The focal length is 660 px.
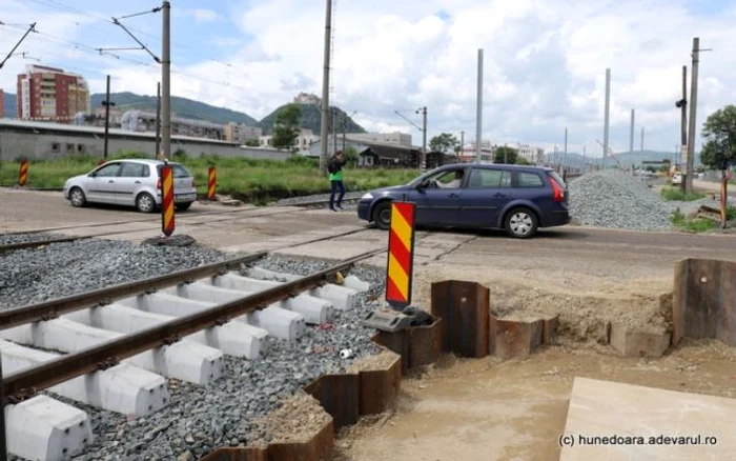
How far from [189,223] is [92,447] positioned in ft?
39.6

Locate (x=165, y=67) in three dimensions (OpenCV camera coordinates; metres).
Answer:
(-7.29, -5.85, 23.64)

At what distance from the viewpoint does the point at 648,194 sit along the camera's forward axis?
37.0 metres

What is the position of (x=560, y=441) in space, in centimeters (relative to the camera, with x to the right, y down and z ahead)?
(125, 136, 424)

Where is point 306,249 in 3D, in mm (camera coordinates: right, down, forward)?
(-1007, 318, 10750)

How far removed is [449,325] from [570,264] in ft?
12.9

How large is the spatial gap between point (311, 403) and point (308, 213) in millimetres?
15310

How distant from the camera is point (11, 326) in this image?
17.9ft

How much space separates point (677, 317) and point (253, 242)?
24.3 feet

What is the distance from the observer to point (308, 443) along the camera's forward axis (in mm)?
3775

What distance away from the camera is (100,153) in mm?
65438

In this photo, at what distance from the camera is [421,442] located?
462cm

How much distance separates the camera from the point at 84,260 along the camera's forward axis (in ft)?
30.0

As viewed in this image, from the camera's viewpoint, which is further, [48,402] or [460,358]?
[460,358]

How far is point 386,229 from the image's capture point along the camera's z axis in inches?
579

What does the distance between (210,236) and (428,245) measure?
421cm

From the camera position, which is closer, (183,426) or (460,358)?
(183,426)

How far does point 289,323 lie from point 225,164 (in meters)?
55.4

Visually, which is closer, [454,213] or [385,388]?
[385,388]

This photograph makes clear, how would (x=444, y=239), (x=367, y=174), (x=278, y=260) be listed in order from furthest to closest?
(x=367, y=174), (x=444, y=239), (x=278, y=260)

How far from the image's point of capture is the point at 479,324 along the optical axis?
21.8ft

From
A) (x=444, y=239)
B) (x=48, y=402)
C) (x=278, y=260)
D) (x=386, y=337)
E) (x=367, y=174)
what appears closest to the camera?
(x=48, y=402)

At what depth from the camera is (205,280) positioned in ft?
25.5
